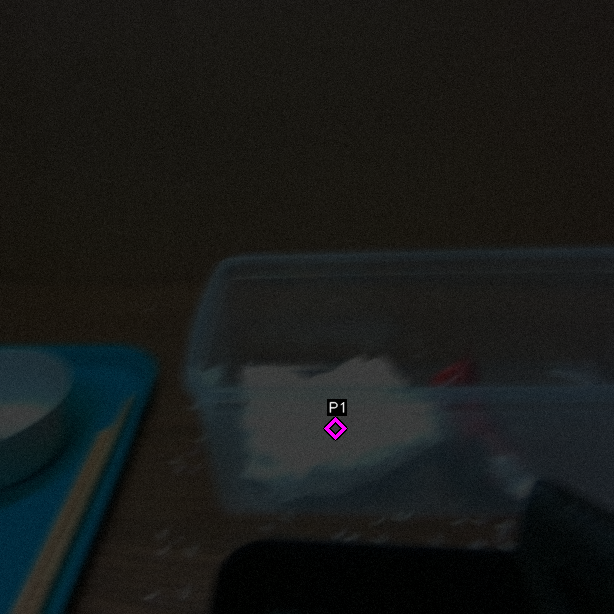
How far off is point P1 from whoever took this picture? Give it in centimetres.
Close to 29.1cm.
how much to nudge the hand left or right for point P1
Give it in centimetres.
My estimate is 4.2cm right.
